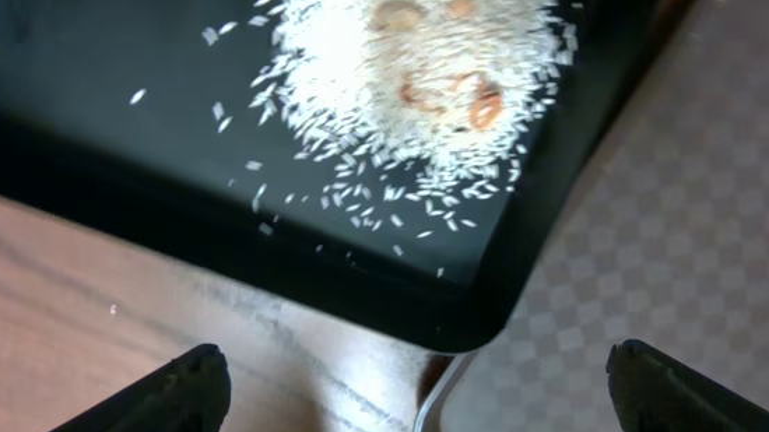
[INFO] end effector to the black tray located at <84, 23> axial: 13.8 cm
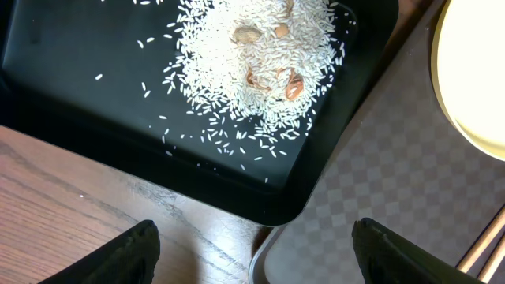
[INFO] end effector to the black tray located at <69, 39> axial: 14.0 cm
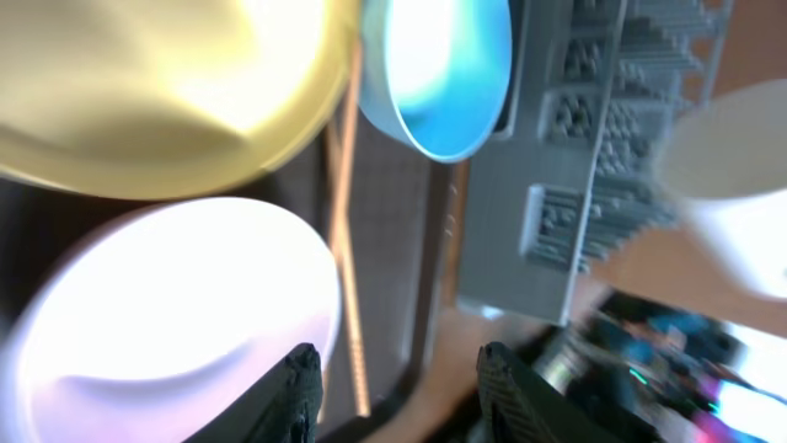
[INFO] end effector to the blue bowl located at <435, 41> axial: 22.4 cm
